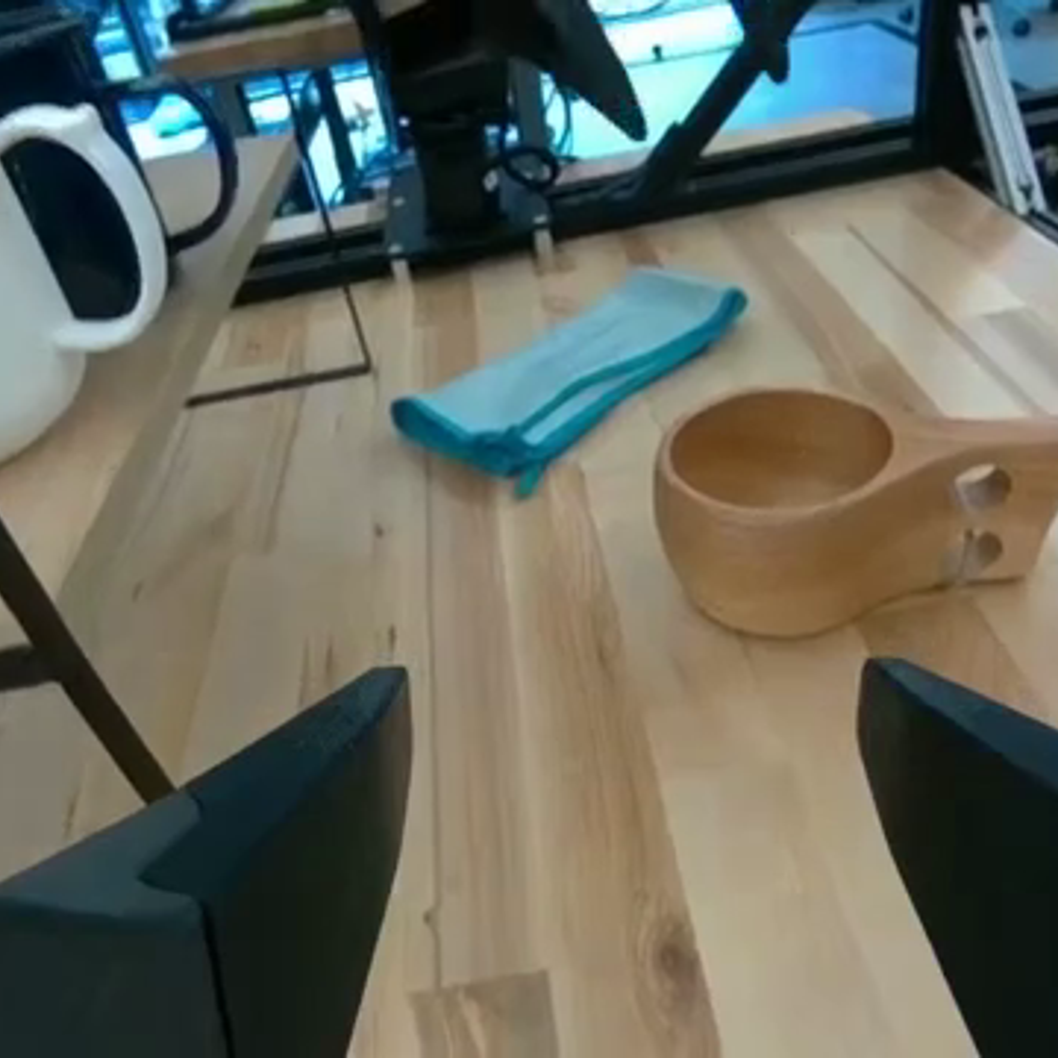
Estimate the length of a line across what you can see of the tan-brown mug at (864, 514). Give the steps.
True size ≈ 14.6 cm
Opposite edges: (656, 514), (1056, 514)
Apparent size = 1056 − 656 = 400 px
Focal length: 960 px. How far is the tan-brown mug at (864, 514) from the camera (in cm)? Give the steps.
Depth = focal length × true size ÷ apparent size = 960 × 14.6 ÷ 400 = 35.0 cm
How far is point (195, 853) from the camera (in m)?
0.064
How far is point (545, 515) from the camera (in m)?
0.455
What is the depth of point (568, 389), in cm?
51.0
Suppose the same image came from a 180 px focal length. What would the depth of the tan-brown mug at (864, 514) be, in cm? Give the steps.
Depth = focal length × true size ÷ apparent size = 180 × 14.6 ÷ 400 = 6.6 cm
